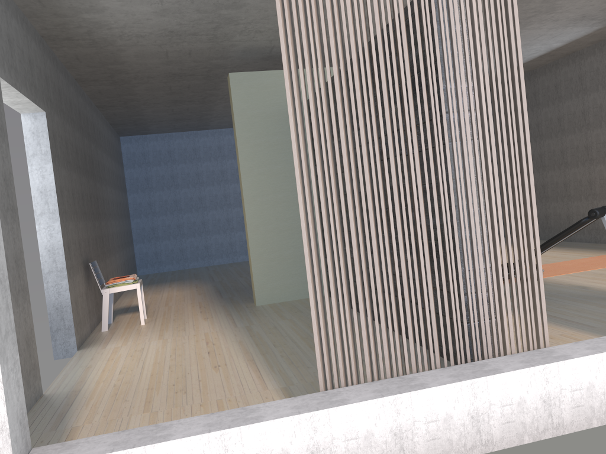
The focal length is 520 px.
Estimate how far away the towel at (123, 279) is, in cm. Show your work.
Endpoints: (105, 282), (137, 277)
Physical span ≈ 33.2 cm
Span in the image = √((137 - 105)² + (282 - 277)²) = 32 px
Distance from the camera = focal length · physical span / span in the image = 520 · 33.2 / 32 = 539.5 cm
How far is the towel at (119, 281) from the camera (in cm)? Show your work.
Endpoints: (105, 284), (138, 278)
Physical span ≈ 35.2 cm
Span in the image = √((138 - 105)² + (284 - 278)²) = 34 px
Distance from the camera = focal length · physical span / span in the image = 520 · 35.2 / 34 = 538.4 cm
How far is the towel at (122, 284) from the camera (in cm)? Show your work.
Endpoints: (106, 287), (138, 280)
Physical span ≈ 34.4 cm
Span in the image = √((138 - 106)² + (287 - 280)²) = 33 px
Distance from the camera = focal length · physical span / span in the image = 520 · 34.4 / 33 = 542.1 cm
